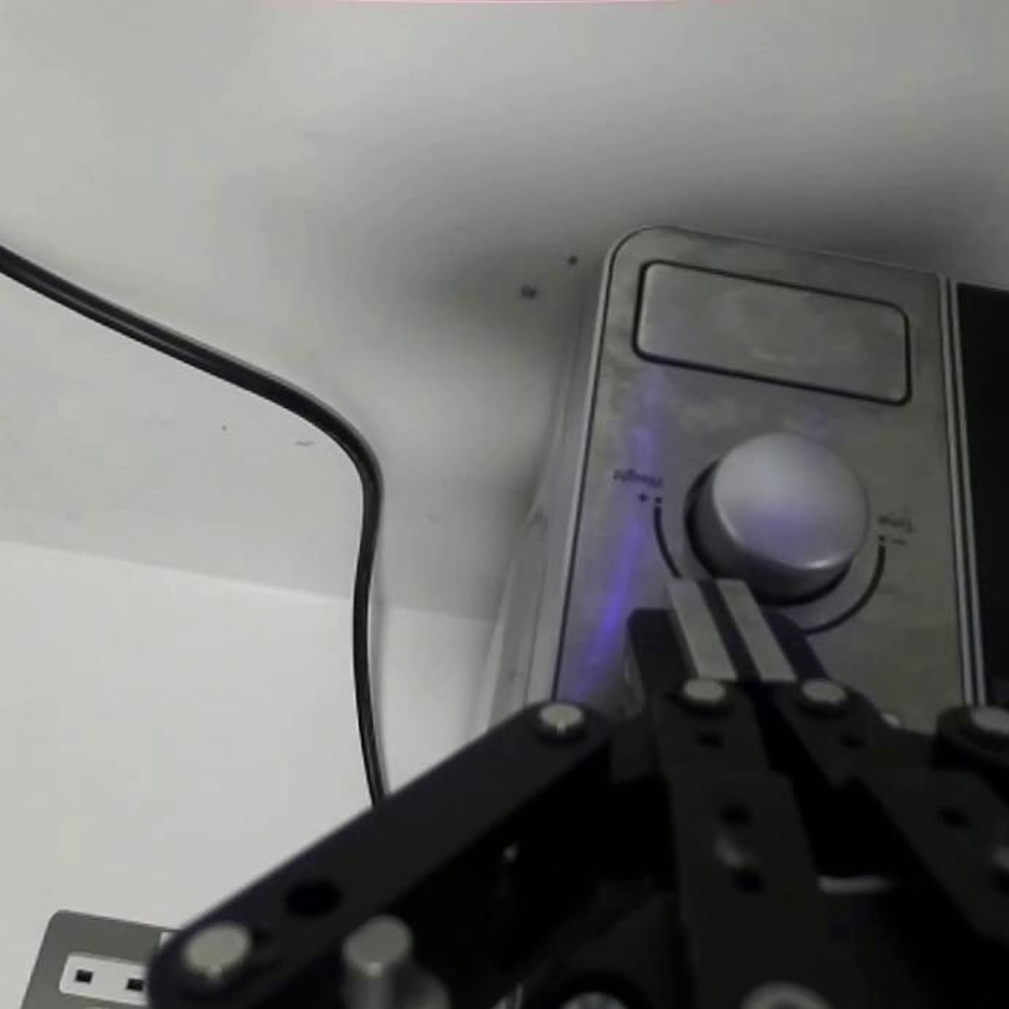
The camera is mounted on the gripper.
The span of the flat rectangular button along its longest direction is 0.06 metres.
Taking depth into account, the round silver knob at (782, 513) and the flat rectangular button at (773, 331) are 0.05 metres apart.
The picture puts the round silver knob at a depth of 0.18 metres.
